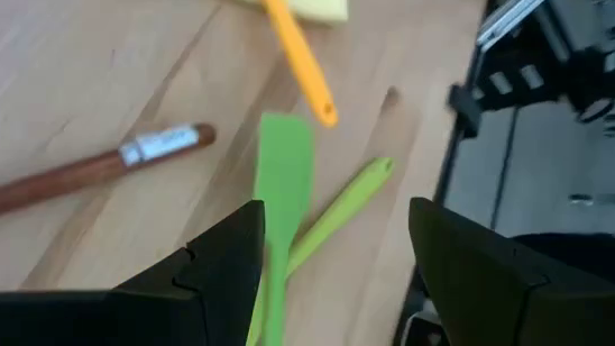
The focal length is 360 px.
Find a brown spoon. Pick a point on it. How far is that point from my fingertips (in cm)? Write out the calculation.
Where the fingertips would meet: at (334, 211), depth ≈ 11.0 cm
Brown spoon: at (63, 180), depth ≈ 14.4 cm
Ahead = object depth − fingertip depth = 14.4 − 11.0 = 3.4 cm
Right of the fingertips ≈ -10.5 cm
Down from the fingertips ≈ -0.6 cm
Distance = √(ahead² + right² + down²) = √(3.4² + (-10.5)² + (-0.6)²) = 11.1 cm
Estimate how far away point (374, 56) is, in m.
0.28
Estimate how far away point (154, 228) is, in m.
0.17
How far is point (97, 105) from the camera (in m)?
0.16
